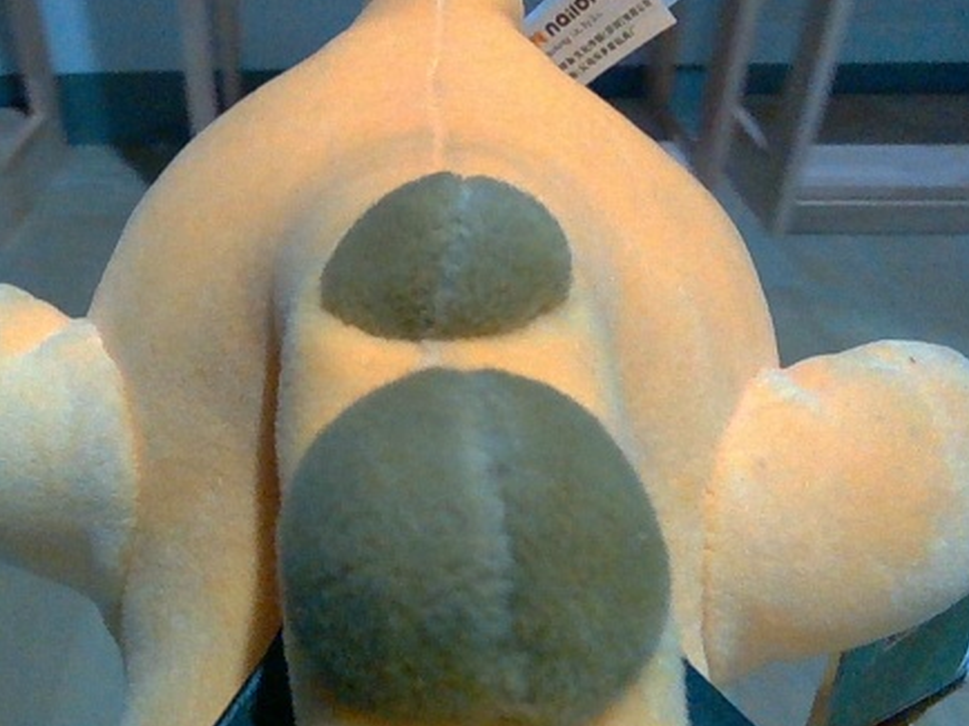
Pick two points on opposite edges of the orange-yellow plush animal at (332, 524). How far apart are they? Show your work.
Real size ≈ 10.7 cm
Endpoints: (125, 707), (707, 195)
Size in pixels = √((707 − 125)² + (707 − 195)²) = 775 px
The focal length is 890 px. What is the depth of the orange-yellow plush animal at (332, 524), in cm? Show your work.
Depth = focal length × real size ÷ size in pixels = 890 × 10.7 ÷ 775 = 12.3 cm
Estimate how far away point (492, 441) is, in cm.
6.2
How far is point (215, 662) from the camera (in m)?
0.10
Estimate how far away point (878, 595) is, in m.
0.12
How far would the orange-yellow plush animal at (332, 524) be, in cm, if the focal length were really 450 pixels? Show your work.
Depth = focal length × real size ÷ size in pixels = 450 × 10.7 ÷ 775 = 6.2 cm
